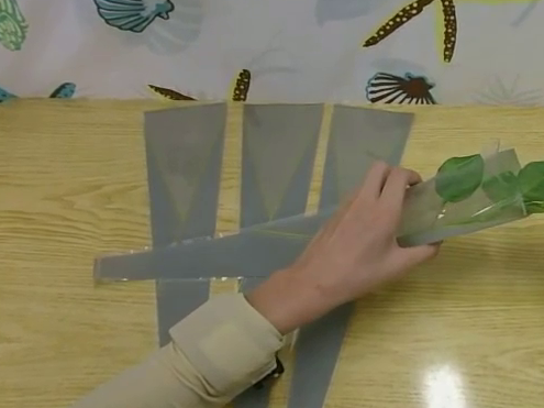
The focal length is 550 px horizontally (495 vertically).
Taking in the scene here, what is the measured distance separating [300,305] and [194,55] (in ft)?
1.28

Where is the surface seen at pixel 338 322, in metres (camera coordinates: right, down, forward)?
(0.064, 0.124, 0.539)

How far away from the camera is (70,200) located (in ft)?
2.24

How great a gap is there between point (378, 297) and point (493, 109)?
325 mm

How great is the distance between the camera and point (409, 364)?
505mm

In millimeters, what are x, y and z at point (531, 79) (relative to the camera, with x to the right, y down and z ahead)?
(321, -170, 633)

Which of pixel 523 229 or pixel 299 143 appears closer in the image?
pixel 523 229

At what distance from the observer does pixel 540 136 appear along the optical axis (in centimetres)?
63.5

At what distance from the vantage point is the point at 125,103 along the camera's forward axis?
30.08 inches

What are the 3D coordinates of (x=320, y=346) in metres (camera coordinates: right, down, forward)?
(0.046, 0.146, 0.530)

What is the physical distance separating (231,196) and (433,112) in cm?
28.4

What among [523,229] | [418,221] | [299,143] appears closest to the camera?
[418,221]

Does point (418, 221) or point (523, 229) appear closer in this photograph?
point (418, 221)

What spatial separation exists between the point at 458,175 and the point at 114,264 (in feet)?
1.16

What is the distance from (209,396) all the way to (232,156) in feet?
1.10

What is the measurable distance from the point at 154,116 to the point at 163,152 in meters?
0.07

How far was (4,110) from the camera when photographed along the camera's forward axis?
77.9 centimetres

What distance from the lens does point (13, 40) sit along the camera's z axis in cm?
68.4

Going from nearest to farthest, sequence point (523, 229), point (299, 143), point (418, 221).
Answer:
point (418, 221), point (523, 229), point (299, 143)

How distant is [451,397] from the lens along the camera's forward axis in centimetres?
48.0

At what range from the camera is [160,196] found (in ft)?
2.19

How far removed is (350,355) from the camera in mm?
521
